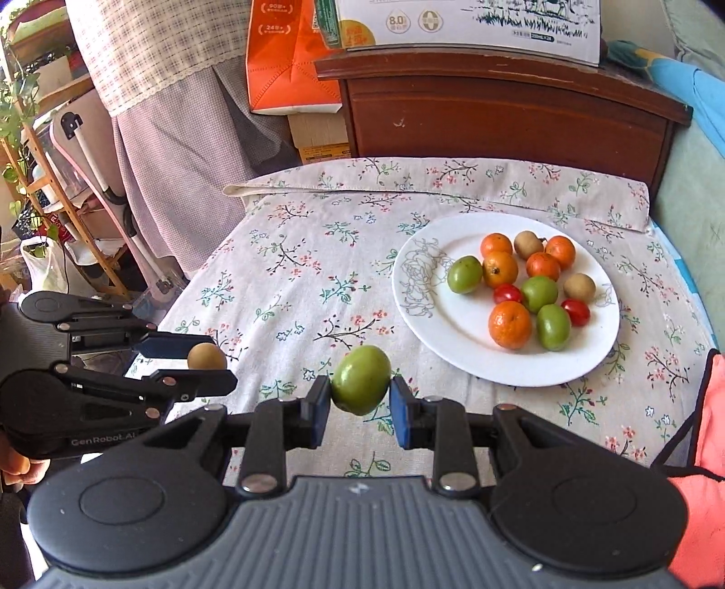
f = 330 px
- pixel of the white plate: (x=461, y=338)
- green fruit position in the image: (x=361, y=379)
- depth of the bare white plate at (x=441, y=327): Bare white plate not found
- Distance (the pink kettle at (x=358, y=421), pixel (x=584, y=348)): Can't see any pink kettle
